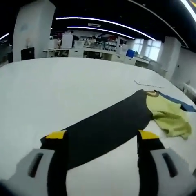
Compute the depth of point x=47, y=159 in camera coordinates.
(1) 26 millimeters
(2) 49 millimeters
(3) 13 millimeters
(4) 7 millimeters
(2) 49 millimeters
Distance between point x=47, y=159 and the dark grey sleeve @ x=105, y=128 please
(1) 173 millimeters
(2) 887 millimeters
(3) 514 millimeters
(4) 298 millimeters
(1) 173 millimeters
How far is the dark grey sleeve @ x=105, y=128 from me, looking through this camera?
(1) 103 millimeters
(2) 208 millimeters
(2) 208 millimeters
What is the depth value of point x=137, y=42?
(1) 2442 millimeters
(2) 5258 millimeters
(2) 5258 millimeters
Of point x=134, y=59 and point x=110, y=124, which sits deeper in the scene?
(1) point x=134, y=59
(2) point x=110, y=124
(1) point x=134, y=59
